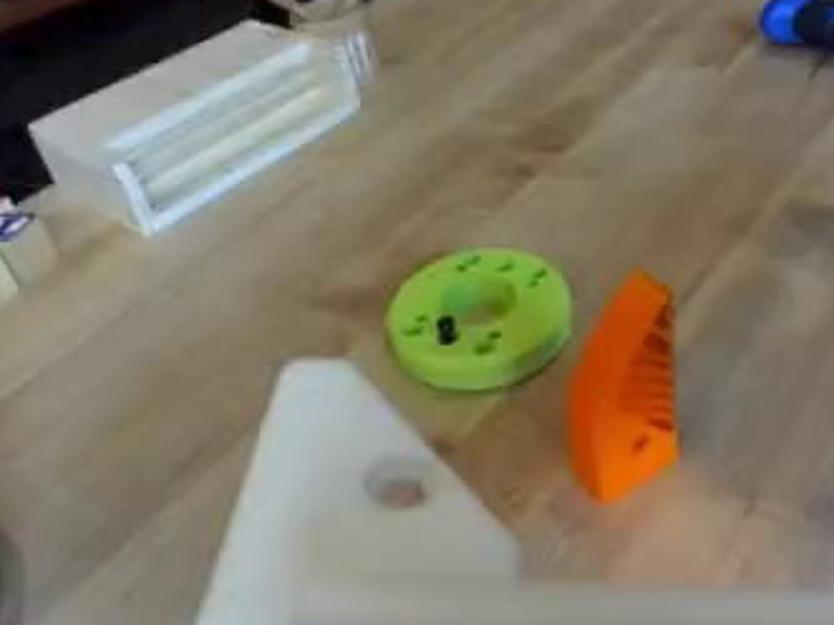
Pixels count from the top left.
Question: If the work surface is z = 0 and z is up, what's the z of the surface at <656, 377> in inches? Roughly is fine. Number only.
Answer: 2

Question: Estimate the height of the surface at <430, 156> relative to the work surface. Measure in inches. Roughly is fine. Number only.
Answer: 0

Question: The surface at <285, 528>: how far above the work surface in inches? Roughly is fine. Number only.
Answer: 9

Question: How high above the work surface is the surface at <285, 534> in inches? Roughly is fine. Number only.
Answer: 9

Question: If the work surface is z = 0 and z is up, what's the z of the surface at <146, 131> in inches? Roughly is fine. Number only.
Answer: 2

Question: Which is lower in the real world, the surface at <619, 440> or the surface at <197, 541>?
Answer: surface at <197, 541>

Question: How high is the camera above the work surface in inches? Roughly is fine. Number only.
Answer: 12

